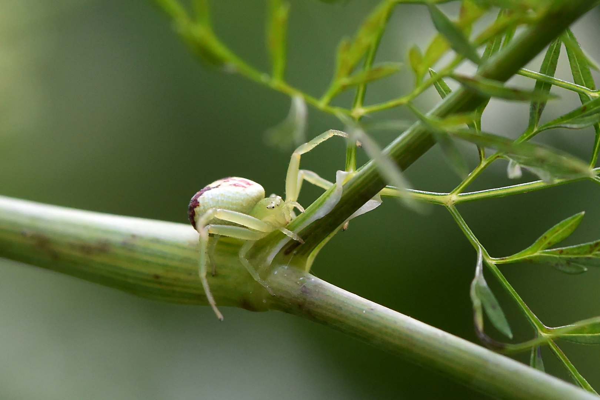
Operator: Jaw opening for the crab spider? I need it in centimetres. Return JSON.
Robot: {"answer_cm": 0.8}
Operator: How much distance separates the camera from the crab spider? I need it in centimetres. Return JSON.
Robot: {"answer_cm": 5.5}
